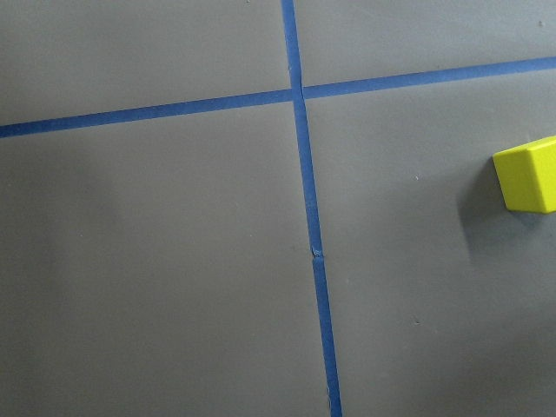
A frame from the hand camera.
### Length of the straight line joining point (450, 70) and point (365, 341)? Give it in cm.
23.5 centimetres

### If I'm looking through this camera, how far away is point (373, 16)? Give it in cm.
32.8 centimetres

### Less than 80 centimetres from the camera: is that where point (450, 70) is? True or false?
true

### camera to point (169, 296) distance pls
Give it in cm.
33.8 centimetres

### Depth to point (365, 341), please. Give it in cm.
34.1 centimetres

